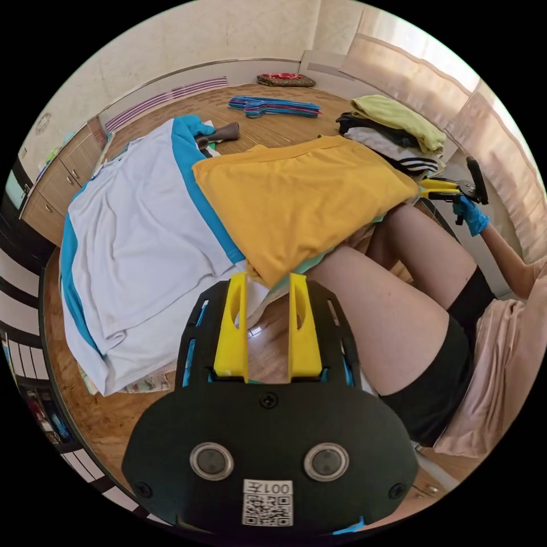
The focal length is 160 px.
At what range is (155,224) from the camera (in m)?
0.216

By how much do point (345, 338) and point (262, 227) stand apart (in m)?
0.180

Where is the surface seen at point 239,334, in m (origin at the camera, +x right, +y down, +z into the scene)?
(-0.018, 0.029, 0.075)

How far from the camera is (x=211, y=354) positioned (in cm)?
6.6

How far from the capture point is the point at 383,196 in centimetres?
23.0

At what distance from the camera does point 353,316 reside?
222mm

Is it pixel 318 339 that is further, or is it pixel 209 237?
pixel 209 237

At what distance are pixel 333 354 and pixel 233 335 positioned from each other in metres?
0.050

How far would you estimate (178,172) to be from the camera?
0.249m

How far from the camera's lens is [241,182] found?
0.238 meters

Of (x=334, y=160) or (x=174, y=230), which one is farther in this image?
(x=334, y=160)

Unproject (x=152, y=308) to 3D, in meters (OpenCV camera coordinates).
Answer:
(-0.193, 0.051, 0.204)

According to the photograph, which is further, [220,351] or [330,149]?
[330,149]

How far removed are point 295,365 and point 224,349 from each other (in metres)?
0.034

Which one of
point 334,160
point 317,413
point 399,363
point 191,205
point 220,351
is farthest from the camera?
point 334,160

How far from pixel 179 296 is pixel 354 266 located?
0.278m

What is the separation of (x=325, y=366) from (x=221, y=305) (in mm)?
65

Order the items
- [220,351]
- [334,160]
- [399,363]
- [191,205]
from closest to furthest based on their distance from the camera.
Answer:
[220,351], [399,363], [191,205], [334,160]

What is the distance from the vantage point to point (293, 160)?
0.317 m

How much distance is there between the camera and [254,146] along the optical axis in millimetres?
324

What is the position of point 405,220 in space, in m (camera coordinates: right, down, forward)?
(0.334, -0.143, 0.313)

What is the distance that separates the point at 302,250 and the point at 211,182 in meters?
0.197

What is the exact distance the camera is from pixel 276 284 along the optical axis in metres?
0.199
